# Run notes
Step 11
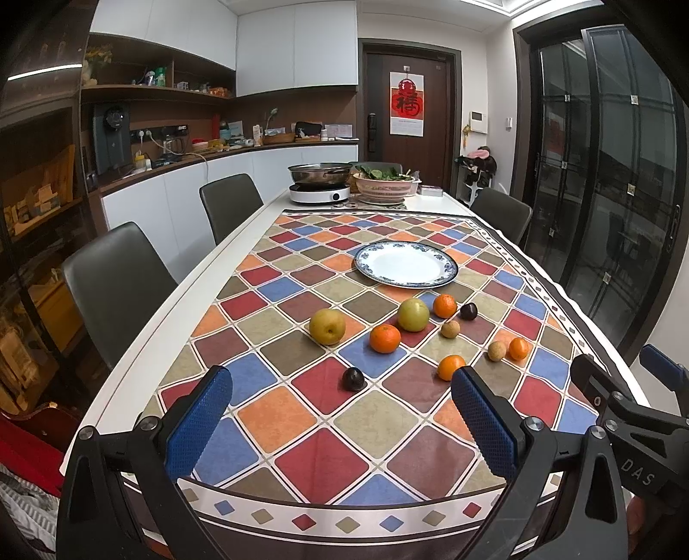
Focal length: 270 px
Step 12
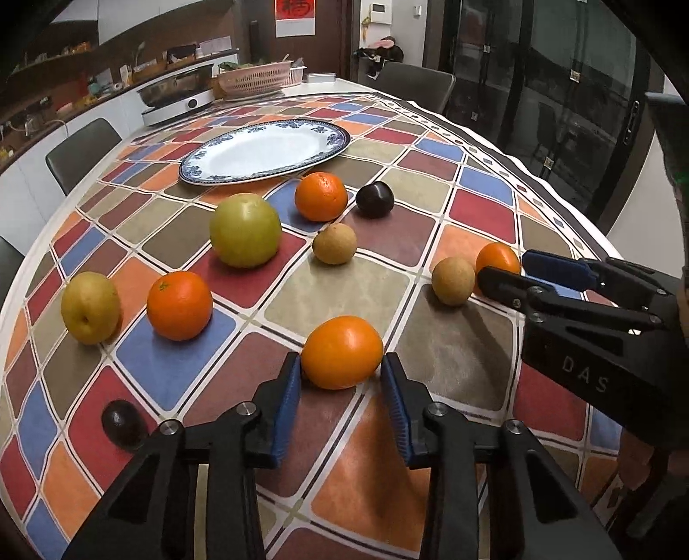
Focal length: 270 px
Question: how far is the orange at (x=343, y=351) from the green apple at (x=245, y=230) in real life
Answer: around 9.1 centimeters

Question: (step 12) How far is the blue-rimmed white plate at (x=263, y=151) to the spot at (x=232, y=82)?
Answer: around 50.8 centimeters

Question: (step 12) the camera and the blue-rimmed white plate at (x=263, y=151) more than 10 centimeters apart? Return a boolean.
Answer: true

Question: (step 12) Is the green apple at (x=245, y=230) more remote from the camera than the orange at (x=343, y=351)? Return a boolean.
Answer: true

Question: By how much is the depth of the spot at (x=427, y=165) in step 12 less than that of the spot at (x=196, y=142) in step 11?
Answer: 119.8 centimeters

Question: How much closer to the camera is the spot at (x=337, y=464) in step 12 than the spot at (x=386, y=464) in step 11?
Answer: 11.4 centimeters

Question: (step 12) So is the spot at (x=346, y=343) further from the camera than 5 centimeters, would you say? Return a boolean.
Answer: true

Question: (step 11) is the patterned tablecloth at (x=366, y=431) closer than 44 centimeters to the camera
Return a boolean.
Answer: true

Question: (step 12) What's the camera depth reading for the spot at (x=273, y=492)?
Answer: around 8.8 centimeters

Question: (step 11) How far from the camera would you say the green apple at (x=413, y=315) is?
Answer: around 35.7 centimeters

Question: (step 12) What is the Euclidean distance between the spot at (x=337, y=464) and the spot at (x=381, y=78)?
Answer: around 100.7 centimeters

